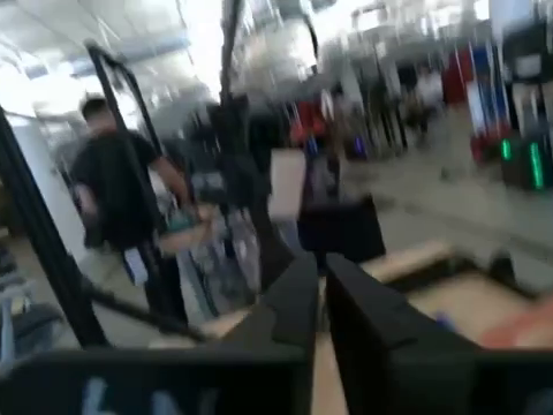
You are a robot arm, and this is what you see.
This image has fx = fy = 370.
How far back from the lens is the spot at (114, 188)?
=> The camera is 196.8 centimetres from the spot at (114, 188).
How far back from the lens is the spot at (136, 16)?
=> The camera is 438.2 centimetres from the spot at (136, 16).
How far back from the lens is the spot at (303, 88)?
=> The camera is 486.5 centimetres from the spot at (303, 88).
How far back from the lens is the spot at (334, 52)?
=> The camera is 476.2 centimetres from the spot at (334, 52).
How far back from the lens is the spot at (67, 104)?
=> The camera is 450.5 centimetres from the spot at (67, 104).
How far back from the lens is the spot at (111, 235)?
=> The camera is 199.4 centimetres from the spot at (111, 235).
